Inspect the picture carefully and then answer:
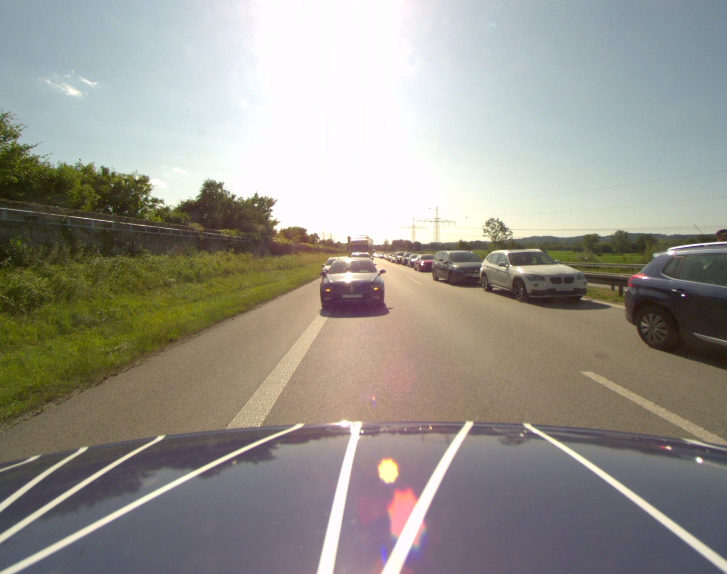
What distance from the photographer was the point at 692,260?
4574 mm

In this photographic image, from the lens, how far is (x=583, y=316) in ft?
26.6

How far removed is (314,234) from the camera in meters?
63.3

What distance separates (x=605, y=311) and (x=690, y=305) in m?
4.66

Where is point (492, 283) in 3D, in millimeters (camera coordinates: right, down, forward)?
(4568, -137, 11755)

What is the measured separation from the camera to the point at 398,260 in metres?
48.0

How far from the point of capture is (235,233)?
22.1 meters

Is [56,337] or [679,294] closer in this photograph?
[679,294]

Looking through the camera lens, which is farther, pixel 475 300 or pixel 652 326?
pixel 475 300

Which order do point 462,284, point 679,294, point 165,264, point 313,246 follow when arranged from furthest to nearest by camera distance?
point 313,246 → point 462,284 → point 165,264 → point 679,294

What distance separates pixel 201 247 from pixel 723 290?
18.8 metres

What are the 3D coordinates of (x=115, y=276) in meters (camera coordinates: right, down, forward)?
(-7.66, -0.35, 10.02)

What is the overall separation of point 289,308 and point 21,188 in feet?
26.5

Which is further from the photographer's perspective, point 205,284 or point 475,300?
point 205,284

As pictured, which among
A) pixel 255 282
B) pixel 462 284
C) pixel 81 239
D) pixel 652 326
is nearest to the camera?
pixel 652 326

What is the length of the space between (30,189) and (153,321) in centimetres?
620

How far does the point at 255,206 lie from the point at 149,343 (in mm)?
25618

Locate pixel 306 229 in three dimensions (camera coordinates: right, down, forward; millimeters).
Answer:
(-9640, -9803, 54264)

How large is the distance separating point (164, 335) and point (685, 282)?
863 centimetres

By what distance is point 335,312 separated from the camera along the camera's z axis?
378 inches

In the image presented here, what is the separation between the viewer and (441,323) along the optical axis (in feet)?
25.2

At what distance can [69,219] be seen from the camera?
9.47 m

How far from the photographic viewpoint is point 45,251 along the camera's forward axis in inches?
346
